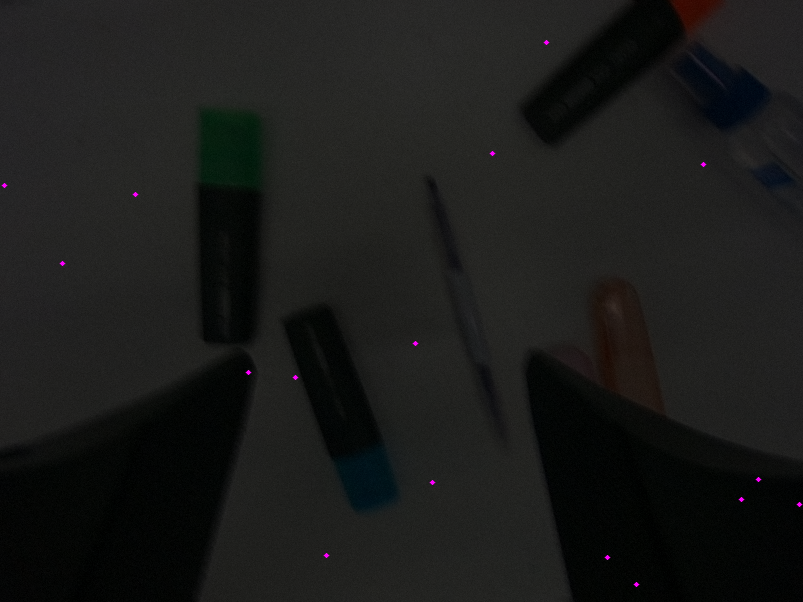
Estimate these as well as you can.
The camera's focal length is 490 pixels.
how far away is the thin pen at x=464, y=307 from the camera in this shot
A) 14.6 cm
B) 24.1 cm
B
